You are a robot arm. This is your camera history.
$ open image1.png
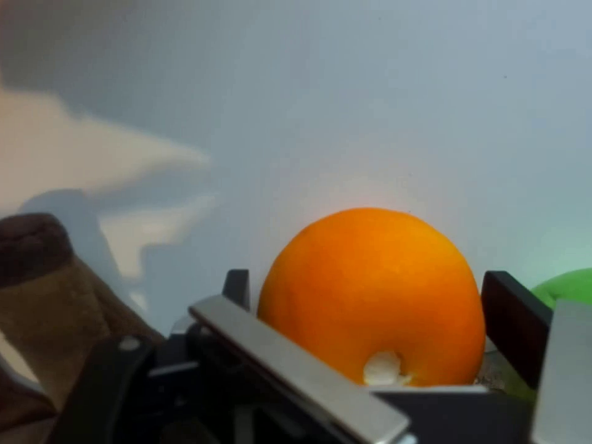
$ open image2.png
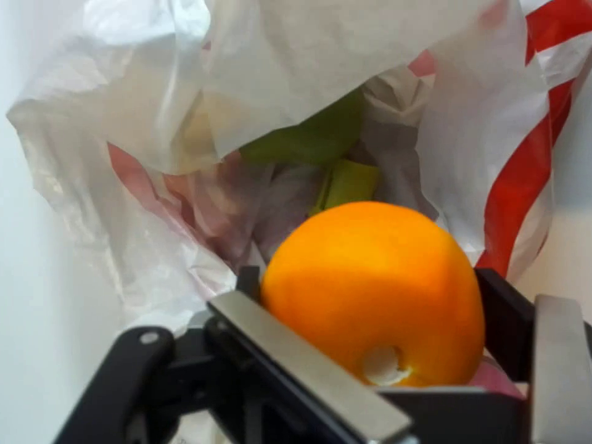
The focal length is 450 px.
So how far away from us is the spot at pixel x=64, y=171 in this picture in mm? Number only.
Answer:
322
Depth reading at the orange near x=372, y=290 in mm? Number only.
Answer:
130
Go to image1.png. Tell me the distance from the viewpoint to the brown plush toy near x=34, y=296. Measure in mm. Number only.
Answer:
131
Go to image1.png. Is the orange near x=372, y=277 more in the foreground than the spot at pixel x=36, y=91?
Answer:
Yes
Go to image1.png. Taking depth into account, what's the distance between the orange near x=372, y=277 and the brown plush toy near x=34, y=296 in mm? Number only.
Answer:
100
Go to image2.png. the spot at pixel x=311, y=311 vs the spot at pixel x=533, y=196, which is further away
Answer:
spot at pixel x=533, y=196
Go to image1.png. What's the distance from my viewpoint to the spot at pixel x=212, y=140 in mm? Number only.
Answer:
168
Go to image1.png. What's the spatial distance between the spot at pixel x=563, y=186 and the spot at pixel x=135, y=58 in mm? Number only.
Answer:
168
